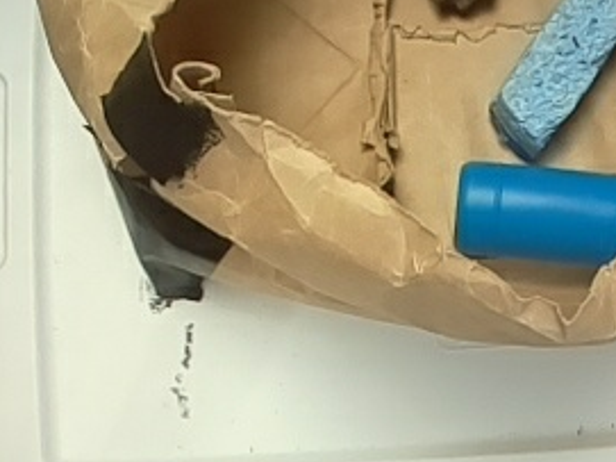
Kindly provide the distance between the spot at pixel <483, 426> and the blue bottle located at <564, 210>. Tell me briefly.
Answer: roughly 8.6 centimetres
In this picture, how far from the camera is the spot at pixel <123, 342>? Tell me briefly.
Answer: Around 30.1 centimetres.
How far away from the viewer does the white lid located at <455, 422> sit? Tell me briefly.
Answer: Around 27.4 centimetres.
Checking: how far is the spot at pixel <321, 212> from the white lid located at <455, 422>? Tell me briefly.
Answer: Roughly 13.6 centimetres in a straight line.
